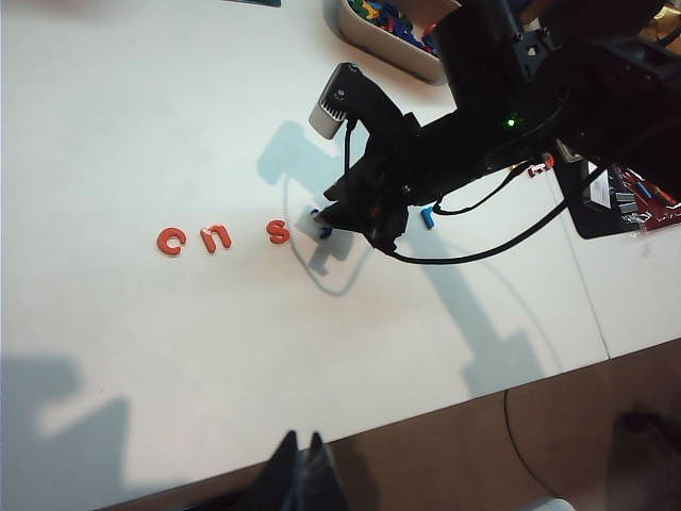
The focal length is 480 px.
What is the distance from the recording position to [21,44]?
1.405 feet

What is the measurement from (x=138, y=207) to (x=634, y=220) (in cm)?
67.1

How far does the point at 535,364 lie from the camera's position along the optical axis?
563mm

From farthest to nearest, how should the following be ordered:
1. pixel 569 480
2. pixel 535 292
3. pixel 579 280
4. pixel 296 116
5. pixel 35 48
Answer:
1. pixel 569 480
2. pixel 579 280
3. pixel 535 292
4. pixel 296 116
5. pixel 35 48

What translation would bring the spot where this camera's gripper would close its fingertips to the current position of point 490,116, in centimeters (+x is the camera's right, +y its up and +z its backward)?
(10.9, 13.7, -24.8)

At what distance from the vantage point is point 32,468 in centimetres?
34.0

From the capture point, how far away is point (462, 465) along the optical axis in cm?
129.4

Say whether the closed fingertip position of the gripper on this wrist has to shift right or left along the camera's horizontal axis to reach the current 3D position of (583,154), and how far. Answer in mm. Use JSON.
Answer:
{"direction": "right", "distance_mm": 152}

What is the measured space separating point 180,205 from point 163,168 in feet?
0.128

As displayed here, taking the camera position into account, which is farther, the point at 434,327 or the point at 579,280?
the point at 579,280

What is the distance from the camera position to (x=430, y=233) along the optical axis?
55.8 centimetres

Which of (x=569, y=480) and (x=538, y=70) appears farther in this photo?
(x=569, y=480)

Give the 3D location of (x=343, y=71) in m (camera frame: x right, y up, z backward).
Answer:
(-0.005, 0.141, -0.369)

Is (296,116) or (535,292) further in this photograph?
(535,292)

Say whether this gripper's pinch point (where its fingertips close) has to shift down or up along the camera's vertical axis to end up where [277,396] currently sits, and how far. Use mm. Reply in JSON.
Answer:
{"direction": "down", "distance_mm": 85}

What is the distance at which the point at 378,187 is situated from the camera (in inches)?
15.15

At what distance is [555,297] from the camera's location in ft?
2.003

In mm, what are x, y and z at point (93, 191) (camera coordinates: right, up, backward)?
(-219, 56, -415)

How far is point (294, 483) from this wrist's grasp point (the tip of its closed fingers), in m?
0.009

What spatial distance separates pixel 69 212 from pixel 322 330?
0.790 ft

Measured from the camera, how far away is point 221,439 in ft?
1.305

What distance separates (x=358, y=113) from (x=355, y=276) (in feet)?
0.605

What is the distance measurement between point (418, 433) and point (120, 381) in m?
1.024

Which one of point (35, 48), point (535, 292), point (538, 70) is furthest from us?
point (535, 292)

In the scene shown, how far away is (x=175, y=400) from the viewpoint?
392 millimetres

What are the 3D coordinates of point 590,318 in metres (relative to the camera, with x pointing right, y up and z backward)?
(0.309, -0.080, -0.624)

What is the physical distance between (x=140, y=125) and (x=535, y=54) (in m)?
0.343
